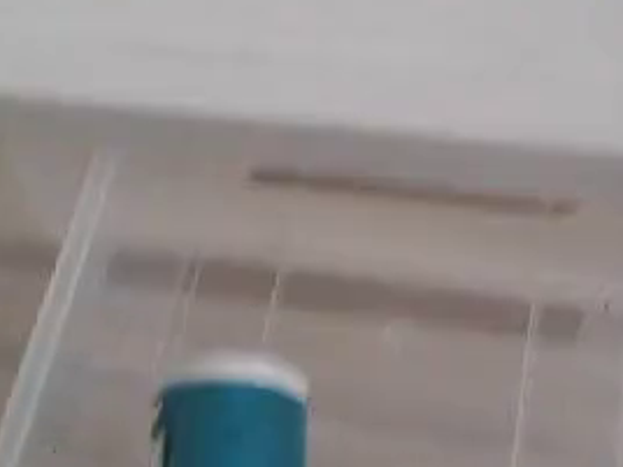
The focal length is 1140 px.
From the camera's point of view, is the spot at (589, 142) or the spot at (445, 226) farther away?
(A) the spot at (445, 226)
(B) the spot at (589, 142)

(A)

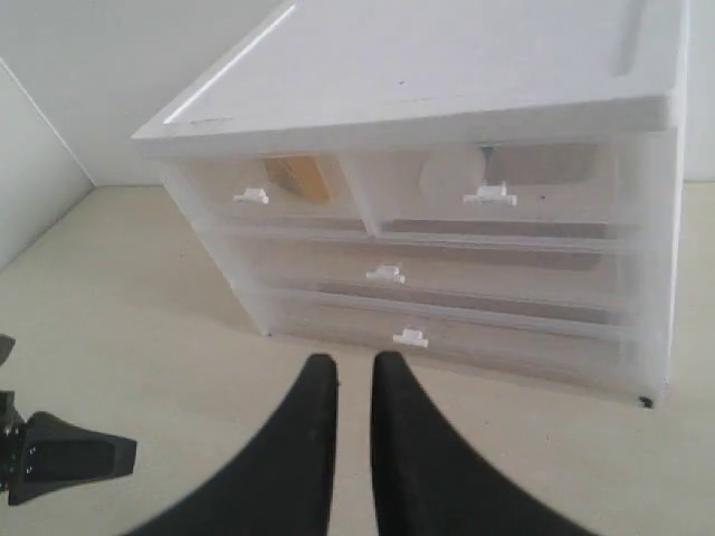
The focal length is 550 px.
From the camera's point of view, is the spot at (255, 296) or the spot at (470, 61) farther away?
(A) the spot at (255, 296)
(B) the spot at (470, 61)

(A)

